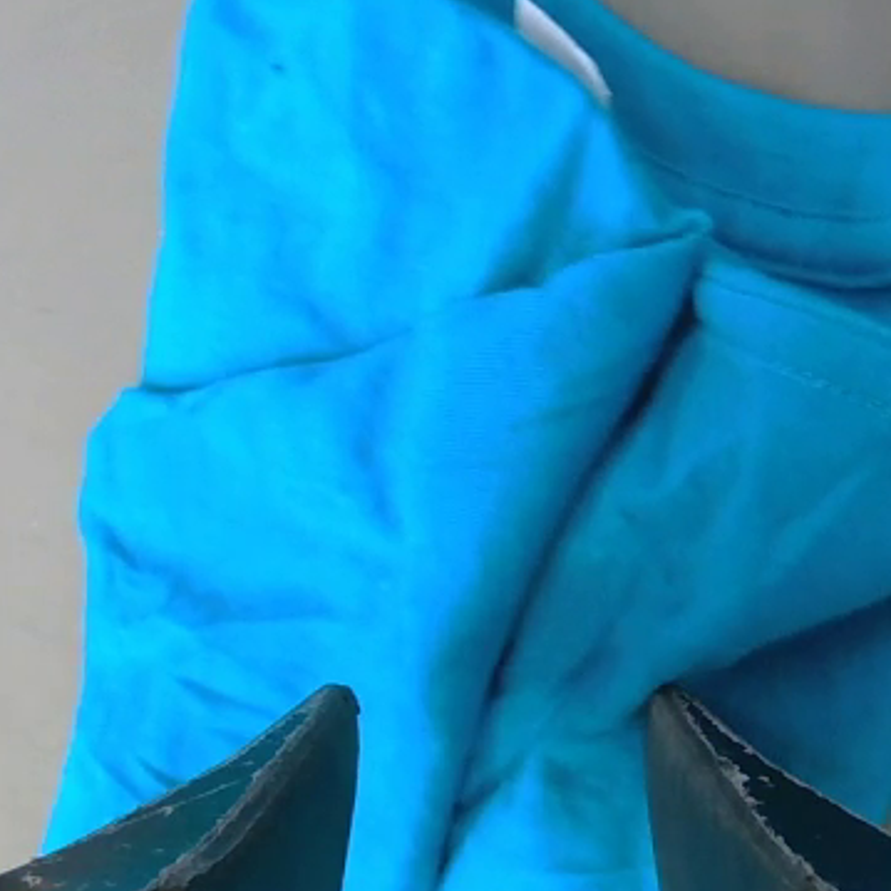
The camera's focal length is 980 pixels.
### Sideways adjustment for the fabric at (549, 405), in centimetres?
That's 0.7 cm right.

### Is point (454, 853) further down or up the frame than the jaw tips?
In the frame, point (454, 853) appears further down.

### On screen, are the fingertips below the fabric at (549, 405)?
Yes.

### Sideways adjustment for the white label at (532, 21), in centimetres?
0.5 cm right, more or less.

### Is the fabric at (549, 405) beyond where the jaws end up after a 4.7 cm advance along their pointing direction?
No

